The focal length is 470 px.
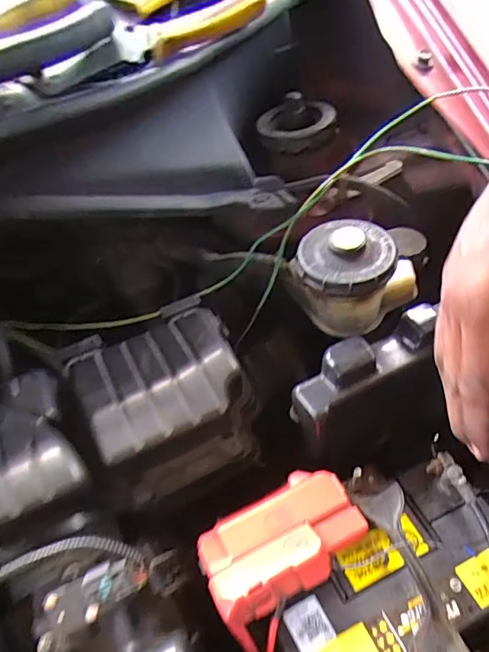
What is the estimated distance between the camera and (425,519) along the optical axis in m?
0.323

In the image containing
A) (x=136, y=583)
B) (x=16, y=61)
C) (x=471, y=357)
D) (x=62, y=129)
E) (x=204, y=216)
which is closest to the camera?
(x=471, y=357)

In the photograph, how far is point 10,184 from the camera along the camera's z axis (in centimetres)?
41.4

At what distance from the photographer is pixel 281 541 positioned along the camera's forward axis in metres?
0.300

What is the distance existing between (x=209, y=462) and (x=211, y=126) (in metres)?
0.300

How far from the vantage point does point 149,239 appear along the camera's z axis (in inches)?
19.02

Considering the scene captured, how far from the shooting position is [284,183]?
1.572 feet

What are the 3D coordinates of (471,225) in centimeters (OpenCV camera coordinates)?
(12.5, -5.2, 26.3)

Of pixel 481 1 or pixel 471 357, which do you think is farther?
pixel 481 1

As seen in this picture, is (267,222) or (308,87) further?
(308,87)

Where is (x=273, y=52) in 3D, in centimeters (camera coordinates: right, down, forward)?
(3.5, -24.6, 51.9)

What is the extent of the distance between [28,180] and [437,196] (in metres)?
0.350

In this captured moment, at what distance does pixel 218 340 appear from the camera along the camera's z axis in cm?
37.0

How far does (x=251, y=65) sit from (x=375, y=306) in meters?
0.281

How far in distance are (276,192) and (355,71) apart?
0.210m

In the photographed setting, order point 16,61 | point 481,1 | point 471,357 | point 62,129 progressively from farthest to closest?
point 481,1, point 62,129, point 16,61, point 471,357

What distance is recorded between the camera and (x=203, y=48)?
396 mm

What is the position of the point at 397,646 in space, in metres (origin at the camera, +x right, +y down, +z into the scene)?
(0.100, 0.211, 0.264)

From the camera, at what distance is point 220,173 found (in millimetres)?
467

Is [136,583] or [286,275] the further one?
[286,275]

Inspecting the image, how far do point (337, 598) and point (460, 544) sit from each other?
102 millimetres

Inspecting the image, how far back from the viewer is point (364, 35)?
572mm

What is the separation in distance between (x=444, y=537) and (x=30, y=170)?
1.351 ft
